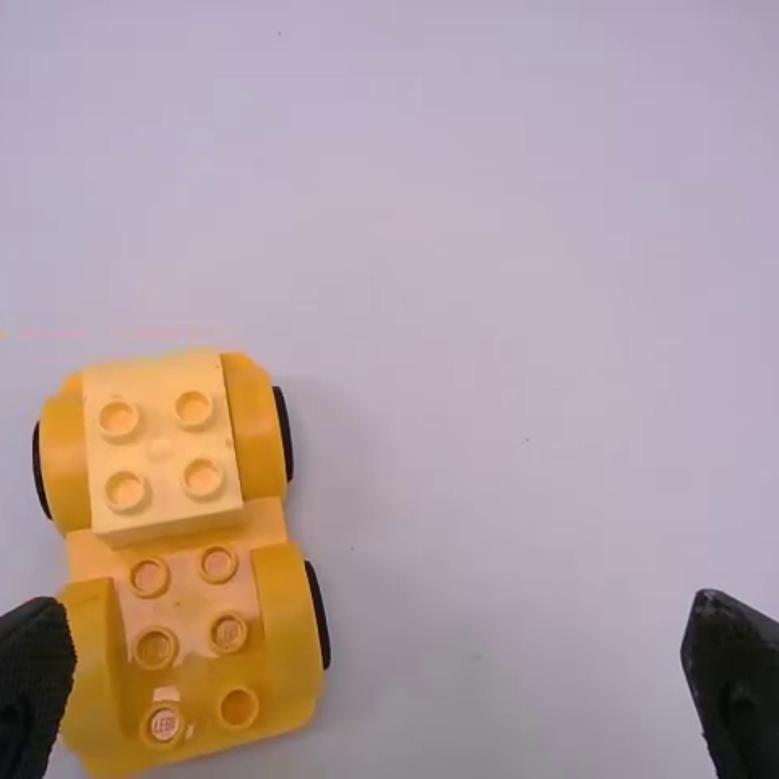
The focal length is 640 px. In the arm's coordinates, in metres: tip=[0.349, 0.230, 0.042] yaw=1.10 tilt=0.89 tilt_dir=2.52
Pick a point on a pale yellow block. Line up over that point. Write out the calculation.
Pale yellow block: pixel (159, 430)
Going straight down, the gripper lands at: (333, 648)
Error right in the picture ≈ -0.041 m
Error up in the picture ≈ 0.044 m
Picture right, in the arm's axes = (cos(yaw), sin(yaw)) = (cos(1.10), sin(1.10)) = (0.454, 0.891)
Picture up, in the arm's axes = (-sin(yaw), cos(yaw)) = (-0.891, 0.454)
Move = error right × picture right + error up × picture up = -0.041 × (0.454, 0.891) + 0.044 × (-0.891, 0.454) = (-0.058, -0.017) m
Goal = tip + move = (0.349, 0.230) + (-0.058, -0.017) = (0.291, 0.213) m
Distance to move = √((-0.058)² + (-0.017)²) = 0.060 m
Lined up before moving (within 0.02 m)? 0.060 ≥ 0.02, so no
